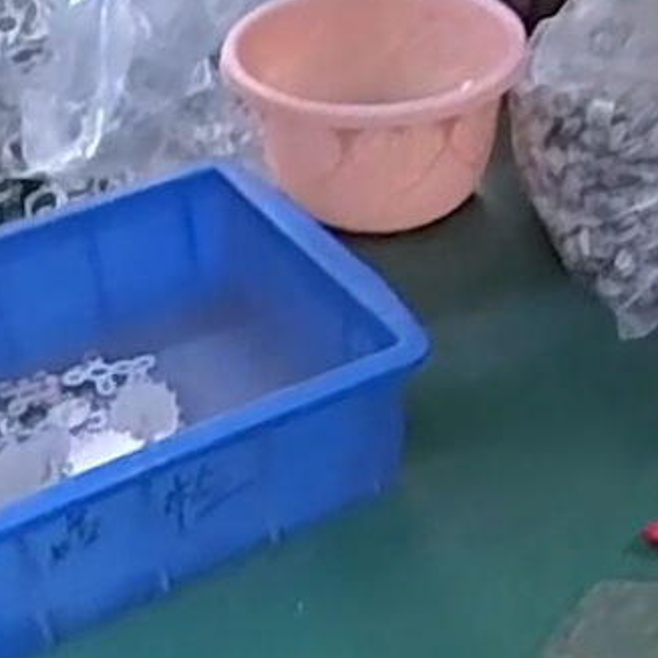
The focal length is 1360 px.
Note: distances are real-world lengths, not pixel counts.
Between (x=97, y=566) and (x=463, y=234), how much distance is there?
0.279 m

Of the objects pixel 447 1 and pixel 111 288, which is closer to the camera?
pixel 111 288

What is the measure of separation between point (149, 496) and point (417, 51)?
1.081 feet

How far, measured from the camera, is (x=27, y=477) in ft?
1.800

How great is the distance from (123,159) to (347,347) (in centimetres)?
22.8

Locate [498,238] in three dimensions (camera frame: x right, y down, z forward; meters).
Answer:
(0.085, -0.045, 0.678)

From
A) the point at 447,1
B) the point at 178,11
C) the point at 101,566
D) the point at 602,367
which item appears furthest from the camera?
the point at 178,11

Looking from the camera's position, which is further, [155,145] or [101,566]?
[155,145]

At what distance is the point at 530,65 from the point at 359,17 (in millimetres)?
145

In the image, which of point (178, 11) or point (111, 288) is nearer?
point (111, 288)

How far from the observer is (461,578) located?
1.640 feet

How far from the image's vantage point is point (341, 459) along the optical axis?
1.700 feet

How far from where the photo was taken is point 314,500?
1.716 ft

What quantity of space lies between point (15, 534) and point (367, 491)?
14.4 cm

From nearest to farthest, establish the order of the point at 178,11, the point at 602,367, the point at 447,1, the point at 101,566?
the point at 101,566 < the point at 602,367 < the point at 447,1 < the point at 178,11

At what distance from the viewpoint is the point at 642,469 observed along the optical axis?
543 millimetres

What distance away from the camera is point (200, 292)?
2.113ft

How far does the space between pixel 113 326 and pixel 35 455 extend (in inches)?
3.69

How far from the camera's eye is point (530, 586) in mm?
493

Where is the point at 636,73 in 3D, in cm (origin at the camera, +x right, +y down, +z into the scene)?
(14.0, -11.6, 61.7)

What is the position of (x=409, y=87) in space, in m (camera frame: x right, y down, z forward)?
(0.043, -0.128, 0.724)

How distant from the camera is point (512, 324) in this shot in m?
0.611

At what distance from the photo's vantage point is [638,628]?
1.571ft
